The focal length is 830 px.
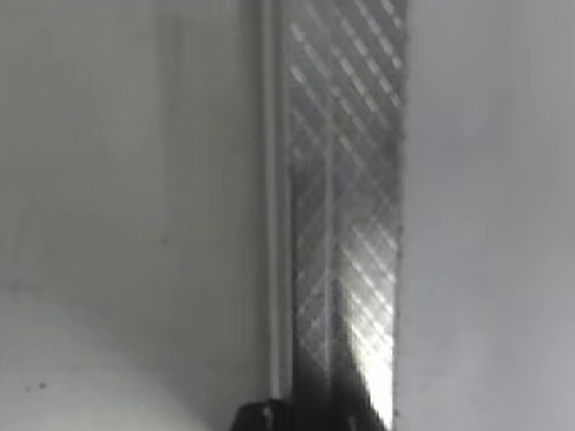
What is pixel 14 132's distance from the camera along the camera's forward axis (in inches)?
4.20

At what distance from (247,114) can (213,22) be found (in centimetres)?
1.2

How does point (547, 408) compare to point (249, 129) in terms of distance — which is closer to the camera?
point (249, 129)

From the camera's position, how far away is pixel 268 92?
0.364 ft

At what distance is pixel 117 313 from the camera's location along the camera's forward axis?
11.7cm

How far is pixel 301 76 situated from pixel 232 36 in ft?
0.03

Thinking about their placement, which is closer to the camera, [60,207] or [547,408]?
[60,207]

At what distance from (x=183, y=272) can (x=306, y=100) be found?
0.03 metres

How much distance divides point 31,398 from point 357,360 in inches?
1.85

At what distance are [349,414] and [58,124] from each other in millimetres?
54

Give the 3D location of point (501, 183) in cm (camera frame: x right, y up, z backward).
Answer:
(3.1, 0.5, -12.1)

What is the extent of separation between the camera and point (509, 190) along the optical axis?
4.78 inches

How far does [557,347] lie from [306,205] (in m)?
0.05

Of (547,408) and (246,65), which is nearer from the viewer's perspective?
(246,65)

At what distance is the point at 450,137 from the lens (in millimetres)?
117

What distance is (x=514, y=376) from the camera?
13.2cm

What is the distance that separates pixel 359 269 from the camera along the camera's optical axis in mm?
116

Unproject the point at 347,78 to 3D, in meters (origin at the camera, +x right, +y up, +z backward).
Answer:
(0.008, 0.018, -0.109)

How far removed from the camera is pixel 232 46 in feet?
0.35

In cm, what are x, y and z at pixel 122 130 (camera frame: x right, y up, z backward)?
(-2.2, 1.1, -10.9)

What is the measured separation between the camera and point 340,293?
0.381 ft
